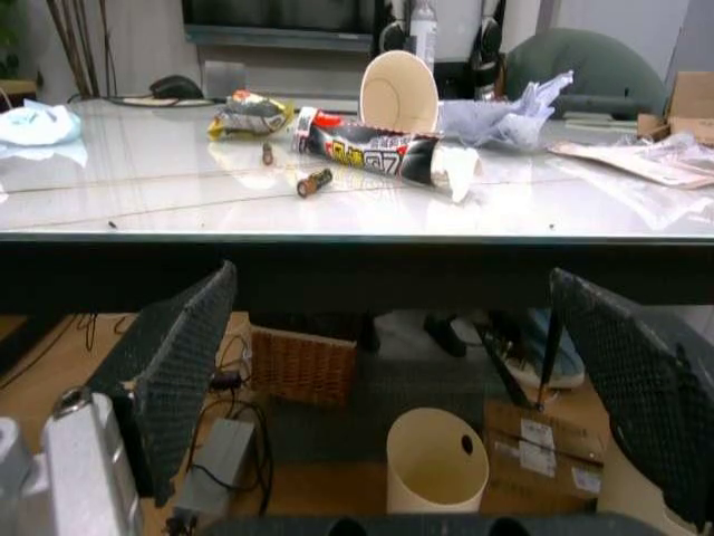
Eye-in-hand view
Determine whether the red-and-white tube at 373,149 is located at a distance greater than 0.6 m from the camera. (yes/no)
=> no
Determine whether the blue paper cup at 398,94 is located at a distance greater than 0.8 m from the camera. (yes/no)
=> no
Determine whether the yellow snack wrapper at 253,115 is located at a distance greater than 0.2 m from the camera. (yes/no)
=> yes
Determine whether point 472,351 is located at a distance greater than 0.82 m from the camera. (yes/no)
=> yes
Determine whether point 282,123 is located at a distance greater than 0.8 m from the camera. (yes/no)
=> no
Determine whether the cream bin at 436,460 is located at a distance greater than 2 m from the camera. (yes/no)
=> no
